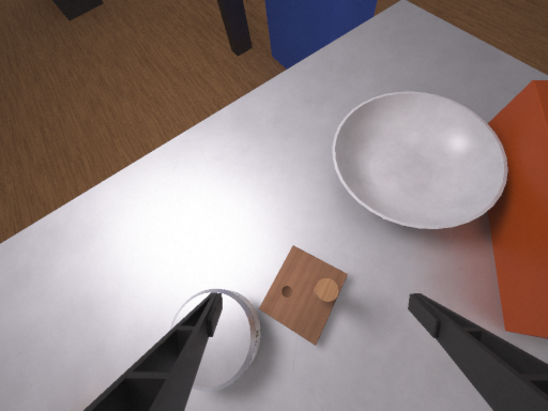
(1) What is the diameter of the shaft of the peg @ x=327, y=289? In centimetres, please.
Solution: 1.8
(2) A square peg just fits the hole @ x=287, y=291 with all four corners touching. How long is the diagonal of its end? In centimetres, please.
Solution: 1.1
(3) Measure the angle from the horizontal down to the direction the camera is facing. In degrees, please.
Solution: 67
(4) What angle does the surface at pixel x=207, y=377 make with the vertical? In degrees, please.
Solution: 90
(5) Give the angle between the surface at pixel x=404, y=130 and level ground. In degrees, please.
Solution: 35
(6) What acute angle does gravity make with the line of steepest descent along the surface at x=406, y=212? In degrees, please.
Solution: 53
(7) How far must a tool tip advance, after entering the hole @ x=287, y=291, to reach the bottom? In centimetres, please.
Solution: 0.6
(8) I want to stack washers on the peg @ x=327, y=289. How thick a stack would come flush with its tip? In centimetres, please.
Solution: 5.2
